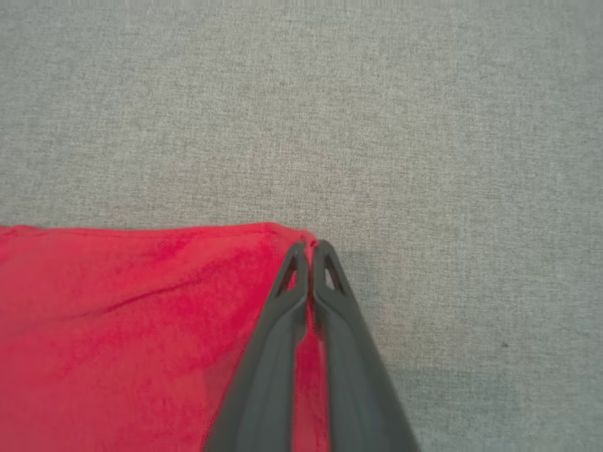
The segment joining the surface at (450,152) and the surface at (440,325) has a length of 87 millimeters.
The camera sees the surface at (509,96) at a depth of 167 millimeters.
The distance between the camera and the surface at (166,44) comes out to 167 millimeters.
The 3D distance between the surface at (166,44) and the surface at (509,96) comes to 190 millimeters.
